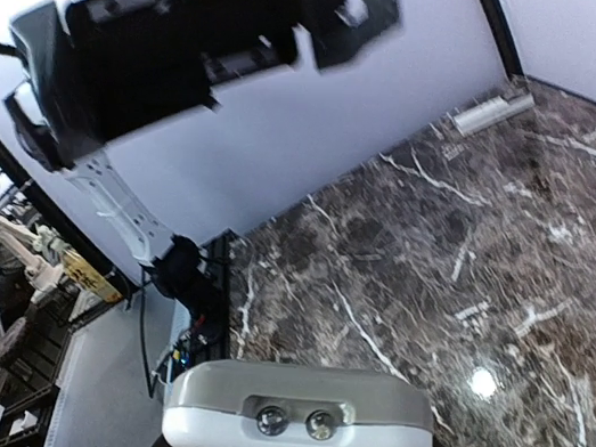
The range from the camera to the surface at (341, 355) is 44 cm.
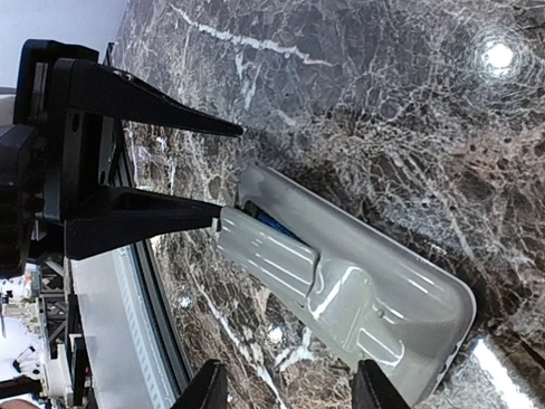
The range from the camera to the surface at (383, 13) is 14 cm.
